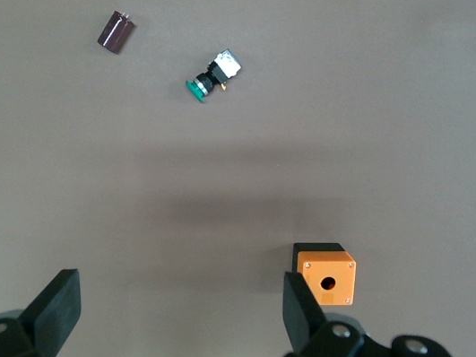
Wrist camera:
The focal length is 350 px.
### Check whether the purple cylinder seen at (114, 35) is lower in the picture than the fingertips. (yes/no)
no

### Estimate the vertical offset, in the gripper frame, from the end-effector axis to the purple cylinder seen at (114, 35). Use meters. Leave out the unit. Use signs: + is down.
-0.186

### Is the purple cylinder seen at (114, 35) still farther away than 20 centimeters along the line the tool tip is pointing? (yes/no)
yes

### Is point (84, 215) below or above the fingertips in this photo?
above

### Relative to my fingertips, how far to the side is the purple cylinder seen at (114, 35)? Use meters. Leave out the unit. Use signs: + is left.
0.116

